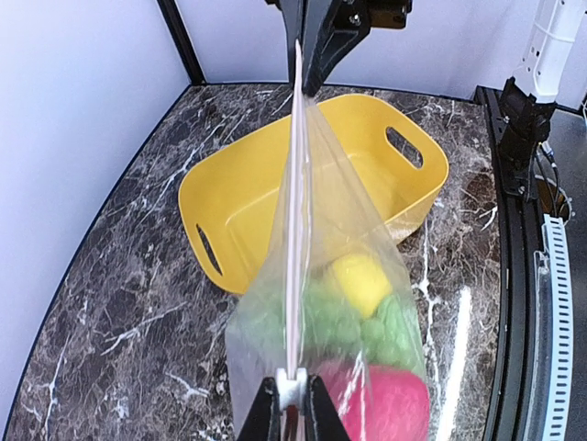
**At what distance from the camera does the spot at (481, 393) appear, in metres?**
0.288 m.

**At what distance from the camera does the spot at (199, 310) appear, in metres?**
0.416 m.

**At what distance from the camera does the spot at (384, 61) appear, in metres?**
0.624 m.

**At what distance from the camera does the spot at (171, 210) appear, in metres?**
0.524 m.

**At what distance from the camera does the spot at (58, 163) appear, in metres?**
0.471 m.

